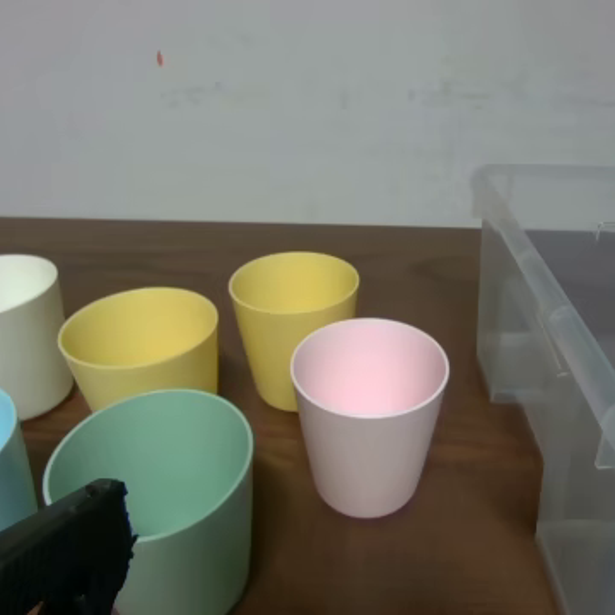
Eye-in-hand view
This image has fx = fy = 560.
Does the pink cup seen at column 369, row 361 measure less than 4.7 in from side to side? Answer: Yep
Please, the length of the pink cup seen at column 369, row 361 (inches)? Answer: 3.8 in.
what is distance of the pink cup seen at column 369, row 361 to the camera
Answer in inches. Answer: Looks like 12.0 in.
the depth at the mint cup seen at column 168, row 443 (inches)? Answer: 10.0 in, roughly.
